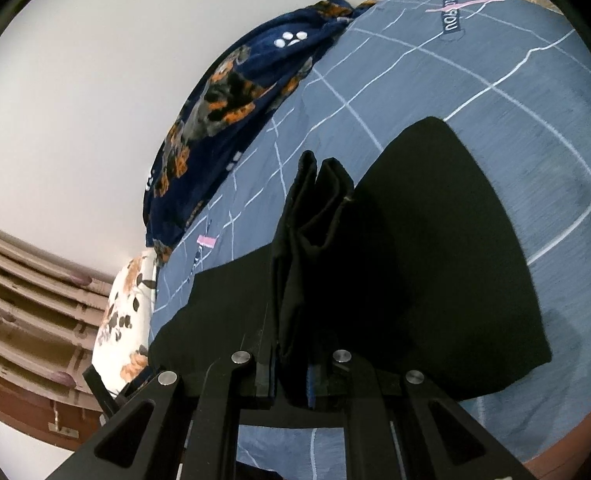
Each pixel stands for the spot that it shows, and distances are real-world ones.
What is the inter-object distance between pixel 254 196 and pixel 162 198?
0.34m

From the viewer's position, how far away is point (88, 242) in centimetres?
79.5

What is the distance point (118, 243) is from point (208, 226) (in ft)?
2.35

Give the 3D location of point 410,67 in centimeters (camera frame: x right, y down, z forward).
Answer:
(12.6, -18.9, 18.7)

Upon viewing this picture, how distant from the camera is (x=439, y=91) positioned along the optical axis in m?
0.15

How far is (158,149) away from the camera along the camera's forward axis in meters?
0.60

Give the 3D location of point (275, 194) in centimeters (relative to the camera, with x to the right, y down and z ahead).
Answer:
(-2.6, -5.8, 30.3)

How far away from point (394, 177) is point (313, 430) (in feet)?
0.66

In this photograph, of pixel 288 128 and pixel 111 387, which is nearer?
pixel 288 128

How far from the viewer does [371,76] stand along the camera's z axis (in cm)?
23.2

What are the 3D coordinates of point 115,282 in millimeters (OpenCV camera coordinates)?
(-833, 192, 870)

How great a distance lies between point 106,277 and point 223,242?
111.8 centimetres

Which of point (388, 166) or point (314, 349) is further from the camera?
point (388, 166)

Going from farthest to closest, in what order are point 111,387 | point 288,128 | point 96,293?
1. point 96,293
2. point 111,387
3. point 288,128

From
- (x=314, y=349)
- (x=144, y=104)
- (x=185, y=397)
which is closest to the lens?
(x=185, y=397)

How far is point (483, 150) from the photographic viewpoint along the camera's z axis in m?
0.12

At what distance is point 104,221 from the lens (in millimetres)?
742

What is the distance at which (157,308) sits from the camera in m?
0.64

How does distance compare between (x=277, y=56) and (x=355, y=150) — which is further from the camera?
(x=277, y=56)

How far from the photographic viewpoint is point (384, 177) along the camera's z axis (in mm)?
167

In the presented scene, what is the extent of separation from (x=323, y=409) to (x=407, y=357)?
2.76 inches

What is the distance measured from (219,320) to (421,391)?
269 mm

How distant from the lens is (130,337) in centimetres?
63.3
